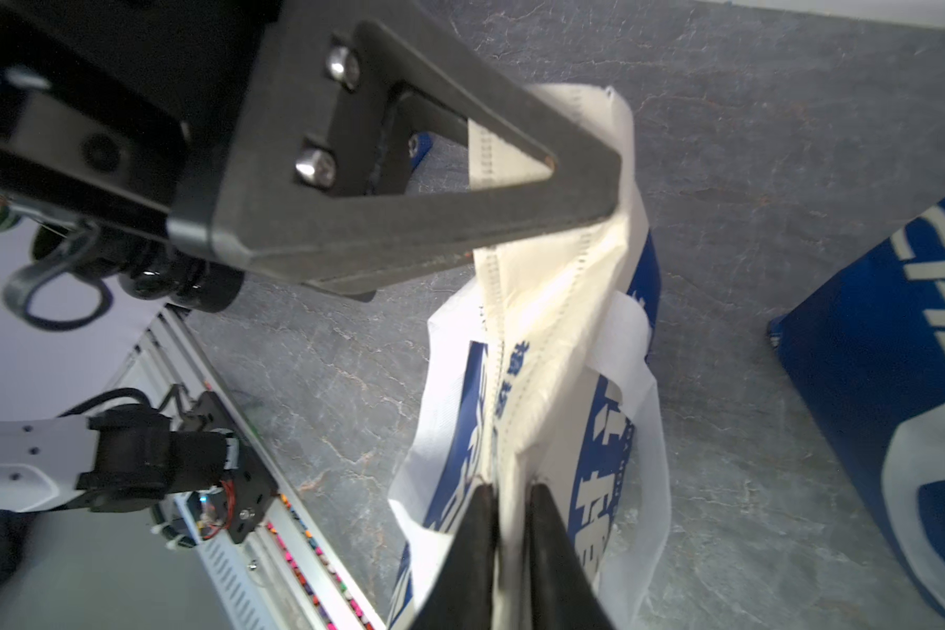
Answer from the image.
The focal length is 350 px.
gap between jaw tips and the bag at pixel (541, 397)?
3.2cm
